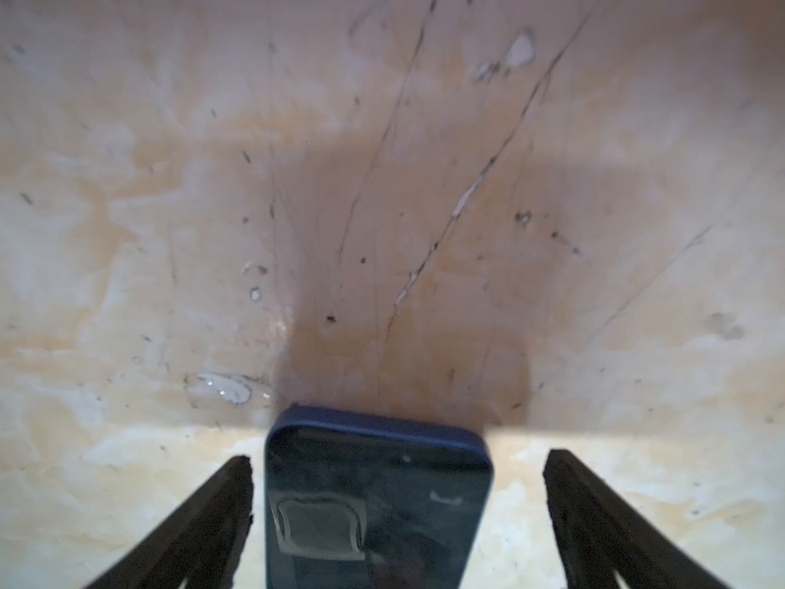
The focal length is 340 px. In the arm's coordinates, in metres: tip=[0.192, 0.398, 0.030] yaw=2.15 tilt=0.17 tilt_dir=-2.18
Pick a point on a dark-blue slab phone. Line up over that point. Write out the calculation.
Dark-blue slab phone: at (377, 495)
Going straight down, the gripper lands at: (398, 454)
Error right in the image ≈ -0.007 m
Error up in the image ≈ -0.017 m
Image right, in the arm's axes = (cos(yaw), sin(yaw)) = (cos(2.15), sin(2.15)) = (-0.547, 0.837)
Image up, in the arm's axes = (-sin(yaw), cos(yaw)) = (-0.837, -0.547)
Move = error right × image right + error up × image up = -0.007 × (-0.547, 0.837) + (-0.017) × (-0.837, -0.547) = (0.018, 0.003) m
Target = tip + move = (0.192, 0.398) + (0.018, 0.003) = (0.210, 0.401) m
Length of the move = √(0.018² + 0.003²) = 0.018 m
Already lined up (within 0.02 m)? 0.018 < 0.02, so yes
